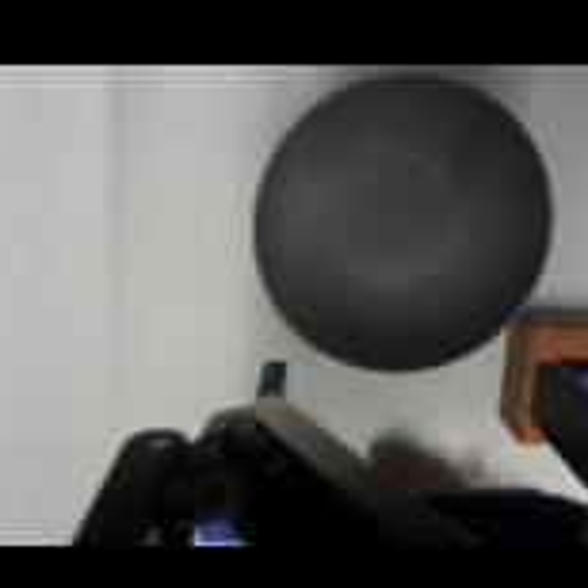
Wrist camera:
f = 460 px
Determine whether the spot at pixel (x=253, y=326) is positioned farther from the camera than the spot at pixel (x=379, y=124). Reply YES or NO. -> YES.
Depth reading at the bowl at pixel (x=402, y=223)? Measure in inches. -> 12.8 in.
At what distance from the camera does the spot at pixel (x=341, y=288) appear? Measure in inches. -> 13.1 in.
